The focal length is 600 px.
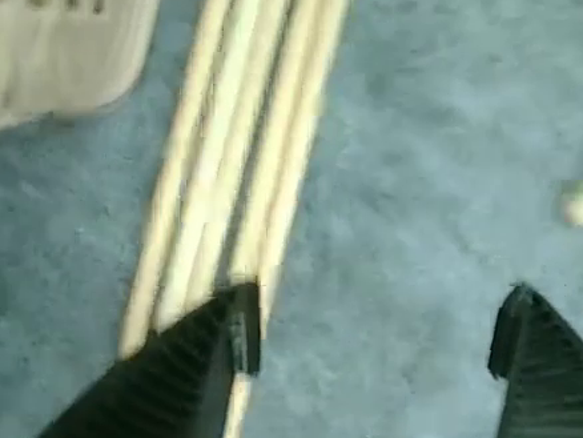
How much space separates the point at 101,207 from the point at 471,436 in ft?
0.386

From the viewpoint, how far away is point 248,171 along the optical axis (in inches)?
5.83

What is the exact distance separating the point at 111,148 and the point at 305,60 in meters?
0.052

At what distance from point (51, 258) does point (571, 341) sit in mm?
119

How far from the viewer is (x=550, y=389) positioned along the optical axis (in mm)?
92

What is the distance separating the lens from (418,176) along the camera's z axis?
15.1 centimetres

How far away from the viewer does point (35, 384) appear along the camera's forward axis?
6.36 inches

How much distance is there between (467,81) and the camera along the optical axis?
5.75 inches

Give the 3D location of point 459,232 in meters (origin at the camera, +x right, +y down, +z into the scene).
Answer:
(0.044, 0.003, 0.155)

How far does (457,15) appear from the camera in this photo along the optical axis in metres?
0.142

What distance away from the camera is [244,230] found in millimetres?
151

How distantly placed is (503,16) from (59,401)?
150 millimetres

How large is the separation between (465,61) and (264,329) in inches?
3.33

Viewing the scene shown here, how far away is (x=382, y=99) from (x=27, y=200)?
0.298 feet

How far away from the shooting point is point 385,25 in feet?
0.466

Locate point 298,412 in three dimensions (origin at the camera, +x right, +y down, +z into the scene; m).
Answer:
(0.002, 0.052, 0.167)

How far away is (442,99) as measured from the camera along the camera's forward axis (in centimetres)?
14.7

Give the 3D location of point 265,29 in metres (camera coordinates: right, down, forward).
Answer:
(-0.006, -0.045, 0.140)
